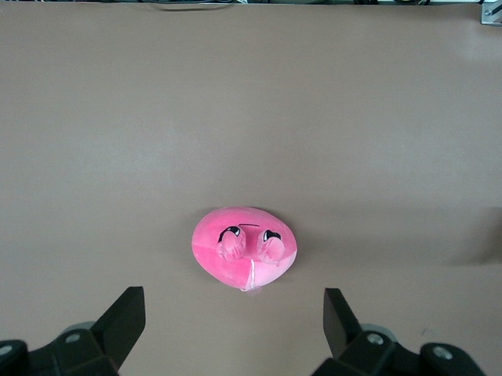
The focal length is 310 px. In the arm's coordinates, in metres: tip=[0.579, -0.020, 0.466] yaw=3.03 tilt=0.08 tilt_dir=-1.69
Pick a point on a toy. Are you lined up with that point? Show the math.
Toy: at (243, 246)
Spot straight below the gripper: (247, 228)
Gap right in the image ≈ -0.006 m
Gap up in the image ≈ -0.027 m
Image right, in the arm's axes = (cos(yaw), sin(yaw)) = (cos(3.03), sin(3.03)) = (-0.994, 0.111)
Image up, in the arm's axes = (-sin(yaw), cos(yaw)) = (-0.111, -0.994)
Move = gap right · image right + gap up · image up = -0.006 · (-0.994, 0.111) + (-0.027) · (-0.111, -0.994) = (0.009, 0.026) m
Goal = tip + move = (0.579, -0.020) + (0.009, 0.026) = (0.588, 0.006) m
Distance to move = √(0.009² + 0.026²) = 0.028 m
Lined up (within 0.02 m)? 0.028 ≥ 0.02, so no
